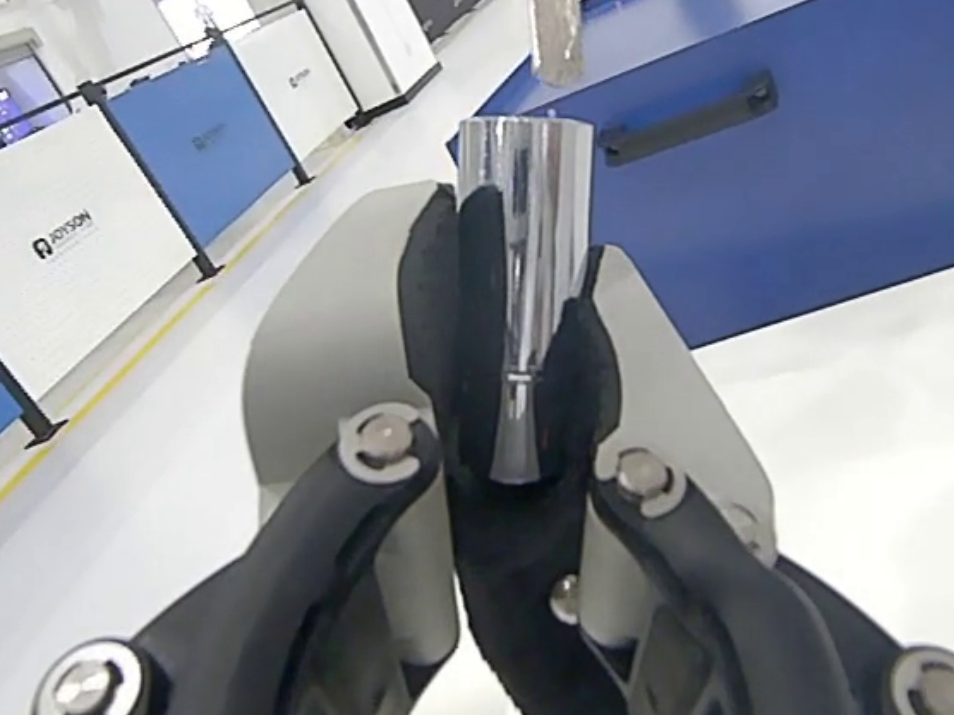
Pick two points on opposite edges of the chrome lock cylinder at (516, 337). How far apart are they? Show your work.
True size ≈ 5.3 cm
Opposite edges: (511, 484), (526, 116)
Size in the image = √((526 - 511)² + (484 - 116)²) = 368 px
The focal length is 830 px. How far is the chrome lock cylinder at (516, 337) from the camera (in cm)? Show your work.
Depth = focal length × true size / size in the image = 830 × 5.3 / 368 = 12.0 cm
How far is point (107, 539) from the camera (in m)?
2.236
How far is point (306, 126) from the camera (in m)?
5.887
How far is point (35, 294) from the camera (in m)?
3.514
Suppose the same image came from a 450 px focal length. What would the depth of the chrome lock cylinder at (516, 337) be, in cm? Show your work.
Depth = focal length × true size / size in the image = 450 × 5.3 / 368 = 6.5 cm
